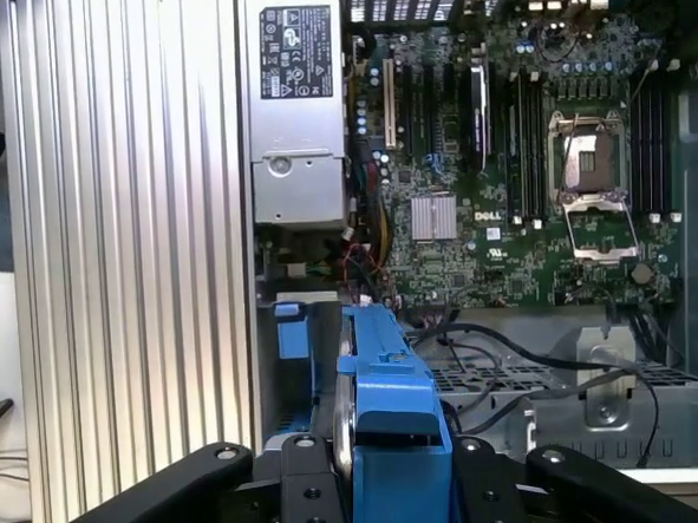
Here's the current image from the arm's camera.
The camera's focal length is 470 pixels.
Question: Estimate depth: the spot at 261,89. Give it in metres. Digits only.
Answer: 0.330

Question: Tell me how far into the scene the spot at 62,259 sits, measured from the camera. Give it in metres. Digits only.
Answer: 0.508

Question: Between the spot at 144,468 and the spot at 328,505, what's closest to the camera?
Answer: spot at 328,505

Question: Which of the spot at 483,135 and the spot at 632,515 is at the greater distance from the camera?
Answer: spot at 483,135

